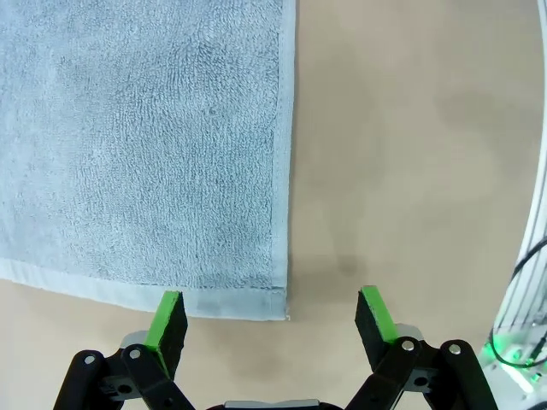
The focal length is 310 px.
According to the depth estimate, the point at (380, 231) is 6.0 inches from the camera.
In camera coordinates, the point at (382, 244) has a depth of 6.0 inches.
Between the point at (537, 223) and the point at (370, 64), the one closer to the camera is the point at (370, 64).
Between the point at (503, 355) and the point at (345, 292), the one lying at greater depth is the point at (503, 355).
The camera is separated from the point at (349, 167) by 5.6 inches.
